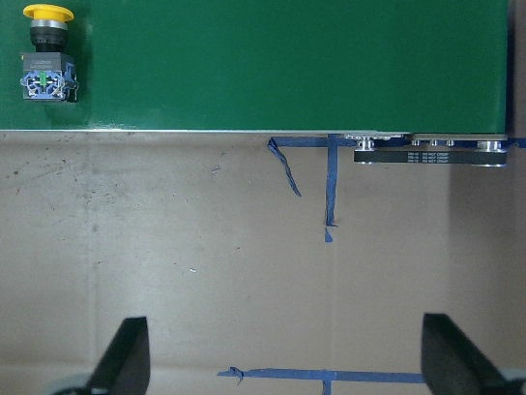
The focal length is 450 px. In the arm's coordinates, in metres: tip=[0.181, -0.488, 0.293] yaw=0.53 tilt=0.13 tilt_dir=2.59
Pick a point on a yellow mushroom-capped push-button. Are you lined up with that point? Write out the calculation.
Yellow mushroom-capped push-button: pixel (36, 11)
Spot straight below the gripper: (281, 227)
Offset right in the picture ≈ -0.201 m
Offset up in the picture ≈ 0.195 m
Picture right, in the arm's axes = (cos(yaw), sin(yaw)) = (cos(0.53), sin(0.53)) = (0.863, 0.506)
Picture up, in the arm's axes = (-sin(yaw), cos(yaw)) = (-0.506, 0.863)
Move = offset right · picture right + offset up · picture up = -0.201 · (0.863, 0.506) + 0.195 · (-0.506, 0.863) = (-0.272, 0.067) m
New position = tip + move = (0.181, -0.488) + (-0.272, 0.067) = (-0.091, -0.421) m
Distance to move = √((-0.272)² + 0.067²) = 0.280 m
Lined up (within 0.02 m)? 0.280 ≥ 0.02, so no
